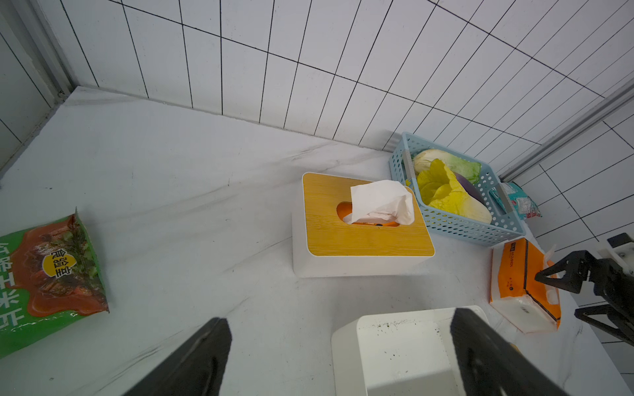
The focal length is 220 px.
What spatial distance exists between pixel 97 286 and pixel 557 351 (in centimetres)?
79.1

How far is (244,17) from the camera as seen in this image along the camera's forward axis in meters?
0.368

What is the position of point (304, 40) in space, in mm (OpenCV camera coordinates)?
(-43, -271, 405)

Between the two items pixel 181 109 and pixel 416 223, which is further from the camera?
pixel 181 109

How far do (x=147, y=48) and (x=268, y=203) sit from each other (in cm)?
32.1

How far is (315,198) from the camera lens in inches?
12.58

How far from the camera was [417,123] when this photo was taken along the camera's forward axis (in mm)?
590

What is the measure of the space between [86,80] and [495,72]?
0.823 metres

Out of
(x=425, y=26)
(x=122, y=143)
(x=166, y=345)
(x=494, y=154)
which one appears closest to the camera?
(x=166, y=345)

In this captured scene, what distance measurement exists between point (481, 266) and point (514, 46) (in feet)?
1.462

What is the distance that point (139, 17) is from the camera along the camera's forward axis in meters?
0.350

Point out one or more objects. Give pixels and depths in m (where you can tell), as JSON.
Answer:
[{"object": "tissue box", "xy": [350, 241], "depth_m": 0.305}, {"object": "green snack bag", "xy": [51, 271]}]

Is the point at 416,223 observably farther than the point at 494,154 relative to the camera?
No

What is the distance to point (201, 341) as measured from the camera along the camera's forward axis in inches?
3.10

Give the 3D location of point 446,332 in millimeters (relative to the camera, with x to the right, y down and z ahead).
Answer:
(204, 217, 386)

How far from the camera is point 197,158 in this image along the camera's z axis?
1.296 feet

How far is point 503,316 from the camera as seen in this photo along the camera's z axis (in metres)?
0.458

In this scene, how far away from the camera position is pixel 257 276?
32.7cm
